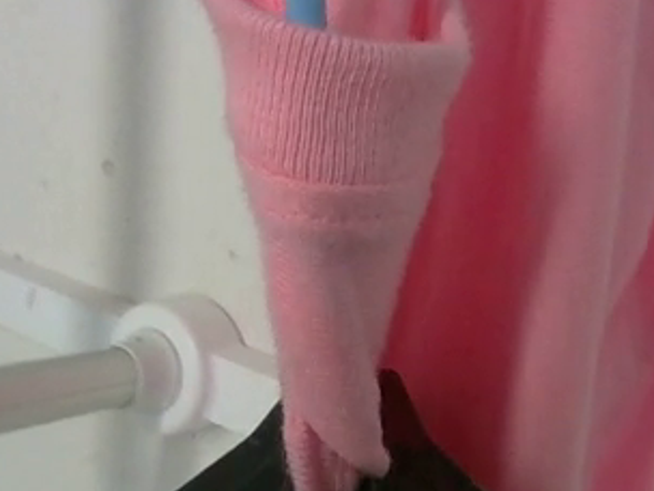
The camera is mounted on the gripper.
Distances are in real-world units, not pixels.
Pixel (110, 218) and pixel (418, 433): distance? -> 12 inches
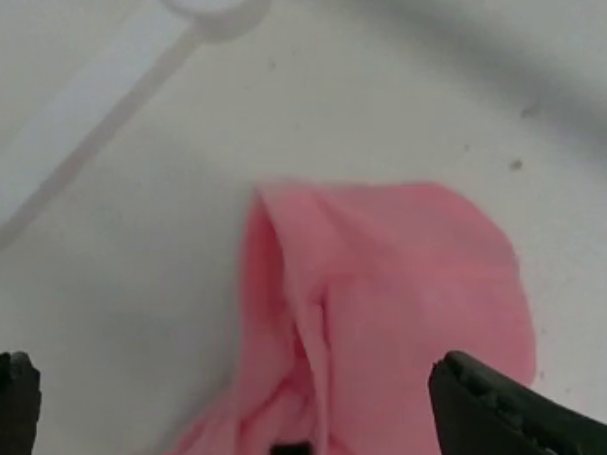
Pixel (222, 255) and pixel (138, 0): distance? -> 6 inches
